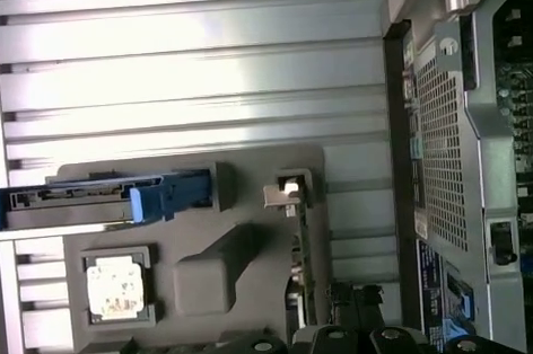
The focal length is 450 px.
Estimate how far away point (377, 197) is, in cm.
37.1
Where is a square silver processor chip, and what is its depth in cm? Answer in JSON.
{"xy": [116, 290], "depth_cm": 34.8}
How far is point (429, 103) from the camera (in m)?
0.285
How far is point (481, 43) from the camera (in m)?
0.218
